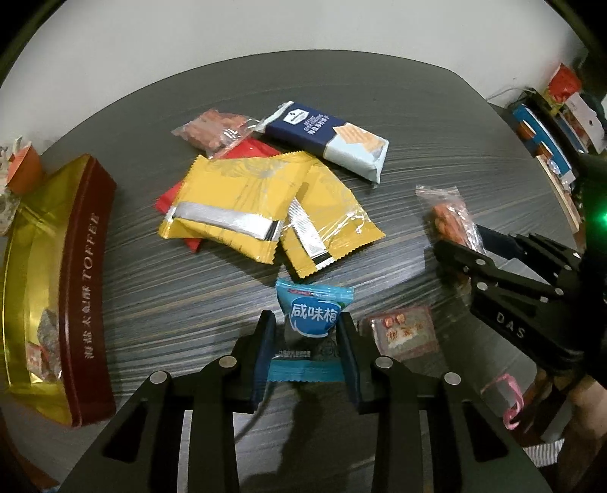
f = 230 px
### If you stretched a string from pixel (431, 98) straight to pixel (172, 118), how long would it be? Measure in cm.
about 37.2 cm

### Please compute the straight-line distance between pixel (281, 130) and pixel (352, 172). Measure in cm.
about 7.1 cm

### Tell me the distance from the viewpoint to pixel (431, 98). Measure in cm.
about 26.6 cm

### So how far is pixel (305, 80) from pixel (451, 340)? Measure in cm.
about 33.4 cm

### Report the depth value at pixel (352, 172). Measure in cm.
about 19.0 cm

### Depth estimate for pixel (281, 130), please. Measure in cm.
about 17.8 cm

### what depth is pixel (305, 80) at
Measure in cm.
about 24.6 cm

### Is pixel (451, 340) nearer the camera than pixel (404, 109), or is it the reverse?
pixel (451, 340)

